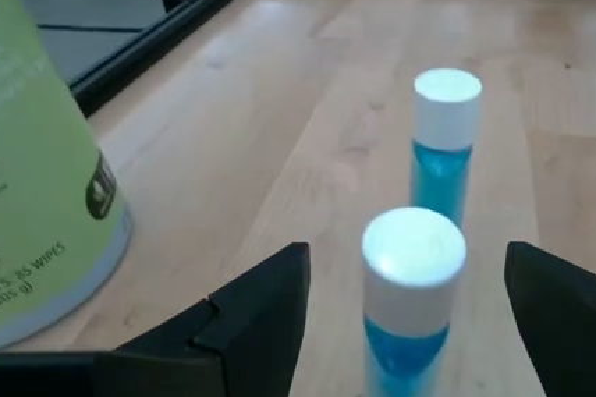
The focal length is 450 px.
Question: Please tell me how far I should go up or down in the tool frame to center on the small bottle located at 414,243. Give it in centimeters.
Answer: 1 up

